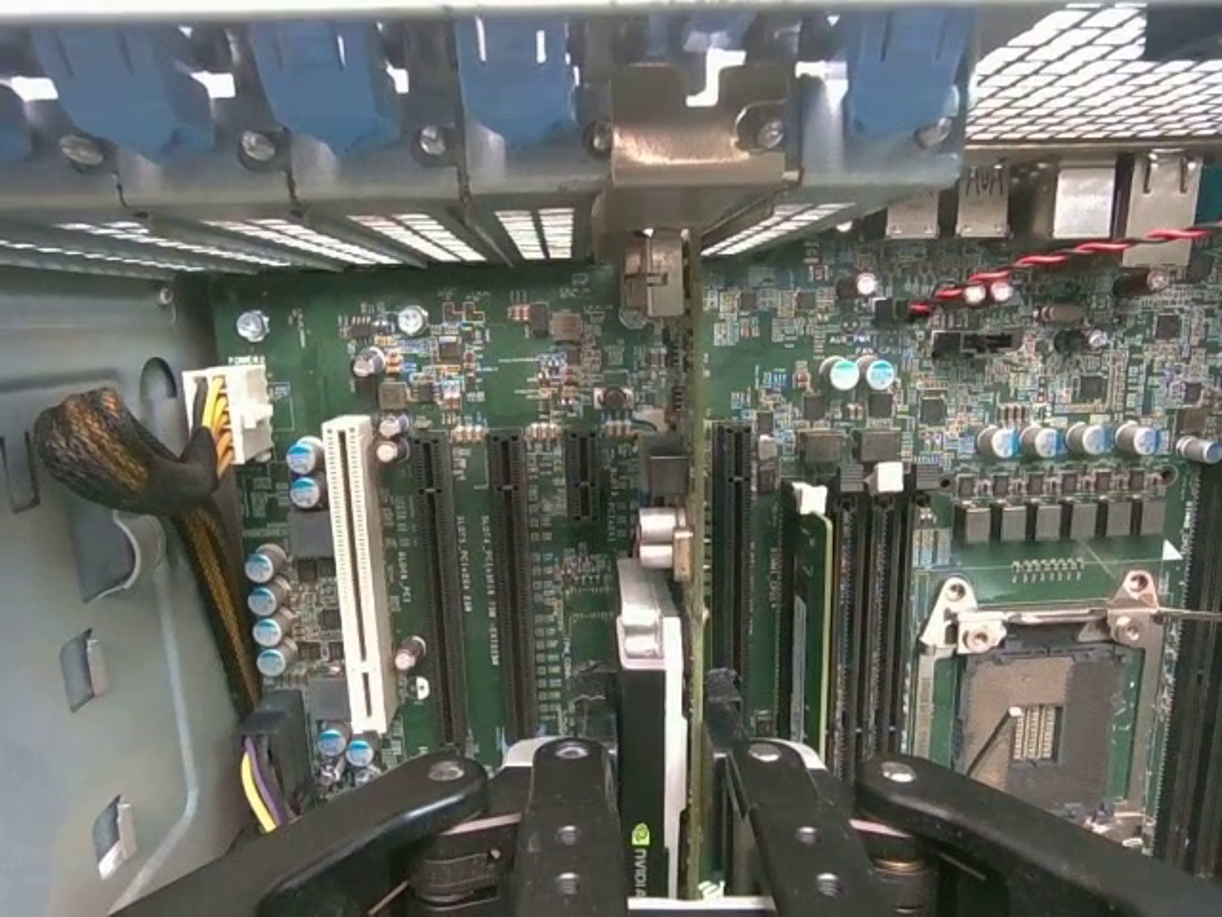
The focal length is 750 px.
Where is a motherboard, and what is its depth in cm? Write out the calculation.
Pixel: (944, 535)
Edges: (240, 504), (1190, 550)
Size in the image = sqrt((1190 - 240)^2 + (550 - 504)^2) = 951 px
True size ≈ 27.6 cm
Depth = focal length * true size / size in the image = 750 * 27.6 / 951 = 21.8 cm
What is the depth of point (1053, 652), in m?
0.224
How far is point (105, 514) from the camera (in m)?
0.159
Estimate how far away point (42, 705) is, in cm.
14.0
